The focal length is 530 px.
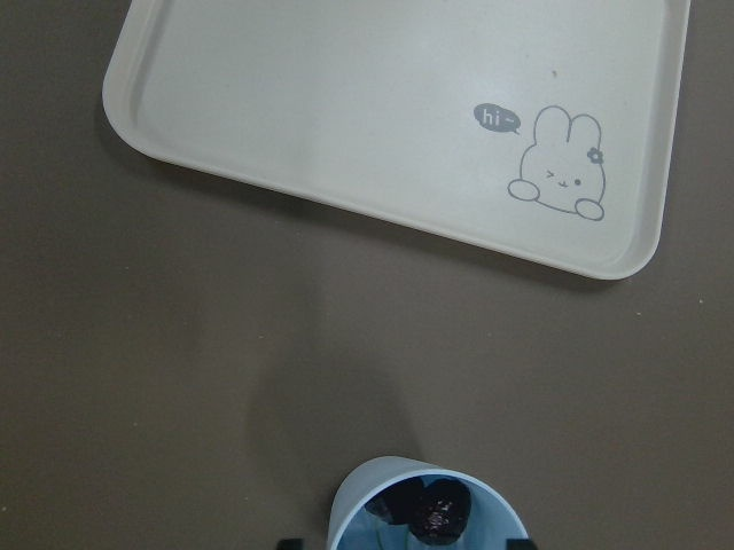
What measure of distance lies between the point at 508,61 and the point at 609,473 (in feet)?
0.79

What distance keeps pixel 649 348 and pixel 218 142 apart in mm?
263

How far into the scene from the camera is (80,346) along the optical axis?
253 mm

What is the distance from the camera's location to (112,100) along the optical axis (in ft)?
0.87

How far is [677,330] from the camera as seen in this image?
1.009ft

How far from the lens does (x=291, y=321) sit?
0.27m

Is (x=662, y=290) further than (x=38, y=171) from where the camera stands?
Yes

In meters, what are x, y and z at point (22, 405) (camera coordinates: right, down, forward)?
(-0.159, 0.059, 0.245)

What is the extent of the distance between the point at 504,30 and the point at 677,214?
151 mm

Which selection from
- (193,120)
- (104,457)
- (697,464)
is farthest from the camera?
(697,464)

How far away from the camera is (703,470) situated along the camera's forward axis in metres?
0.30

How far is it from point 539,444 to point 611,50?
23.9cm

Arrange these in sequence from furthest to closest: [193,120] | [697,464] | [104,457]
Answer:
[697,464], [193,120], [104,457]

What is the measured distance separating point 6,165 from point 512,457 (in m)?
0.29

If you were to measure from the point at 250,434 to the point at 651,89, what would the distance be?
0.31 m

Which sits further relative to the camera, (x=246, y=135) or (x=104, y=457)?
(x=246, y=135)

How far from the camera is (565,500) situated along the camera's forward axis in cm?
28.2

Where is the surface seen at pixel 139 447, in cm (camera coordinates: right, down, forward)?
(-10.7, 8.0, 25.1)

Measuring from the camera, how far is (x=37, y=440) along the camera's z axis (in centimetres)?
24.4

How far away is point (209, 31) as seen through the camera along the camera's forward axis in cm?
28.5

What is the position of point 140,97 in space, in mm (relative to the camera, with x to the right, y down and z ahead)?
(-116, -92, 273)

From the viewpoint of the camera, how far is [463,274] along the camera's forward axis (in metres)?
0.29
